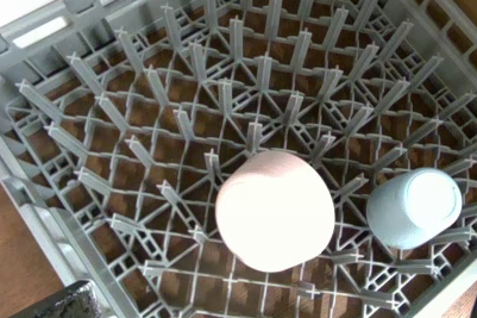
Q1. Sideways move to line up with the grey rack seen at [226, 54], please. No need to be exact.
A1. Roughly 3 inches to the left for the grey rack seen at [226, 54].

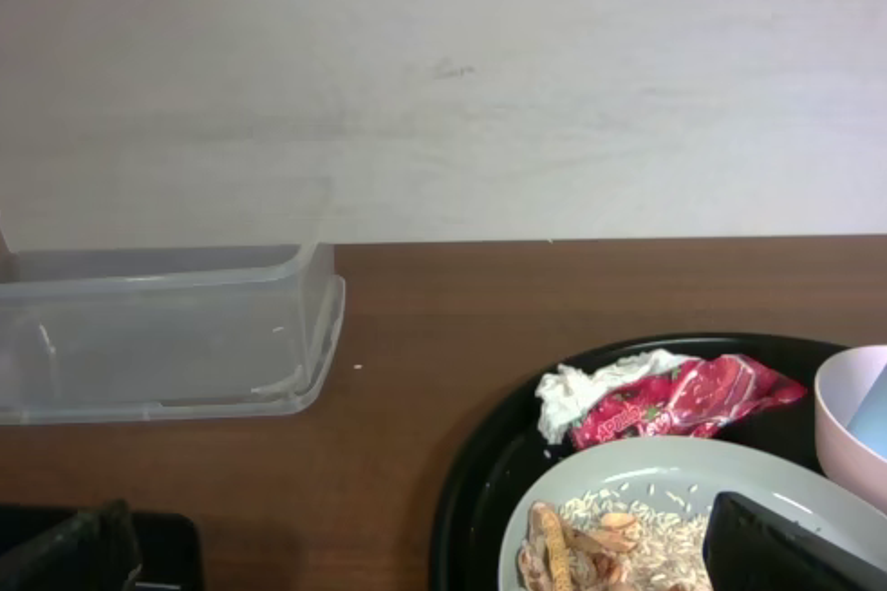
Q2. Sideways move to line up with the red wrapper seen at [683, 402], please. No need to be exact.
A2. Roughly 6 inches to the right for the red wrapper seen at [683, 402].

